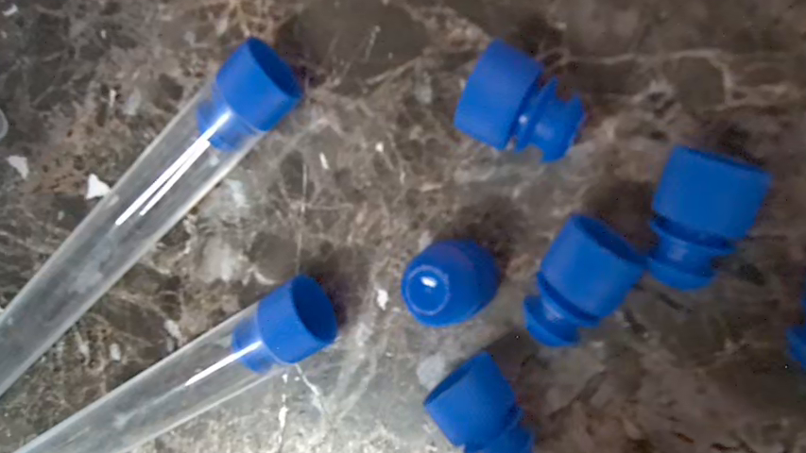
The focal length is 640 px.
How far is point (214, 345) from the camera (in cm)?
14.7
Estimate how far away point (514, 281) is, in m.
0.126
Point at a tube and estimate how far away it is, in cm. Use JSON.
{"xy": [248, 99], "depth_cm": 12.8}
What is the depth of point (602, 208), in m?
0.118
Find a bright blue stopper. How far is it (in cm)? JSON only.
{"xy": [593, 268], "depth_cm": 10.6}
